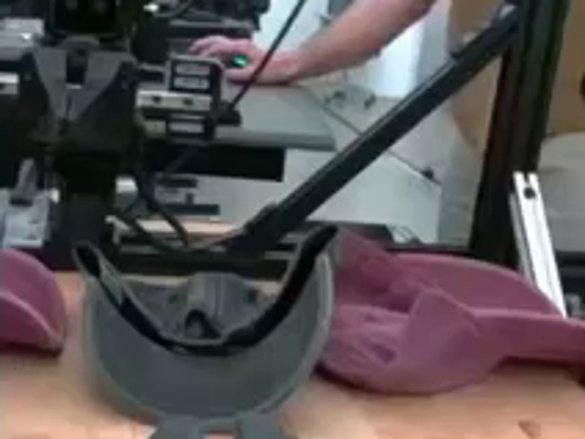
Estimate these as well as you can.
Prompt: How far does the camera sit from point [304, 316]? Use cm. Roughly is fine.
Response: ~57 cm

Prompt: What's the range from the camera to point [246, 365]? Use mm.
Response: ~552 mm

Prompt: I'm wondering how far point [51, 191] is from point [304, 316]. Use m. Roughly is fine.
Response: ~0.32 m

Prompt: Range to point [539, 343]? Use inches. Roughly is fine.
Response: ~25 in

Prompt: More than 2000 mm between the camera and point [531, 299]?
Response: Nope

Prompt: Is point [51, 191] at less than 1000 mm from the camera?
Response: Yep

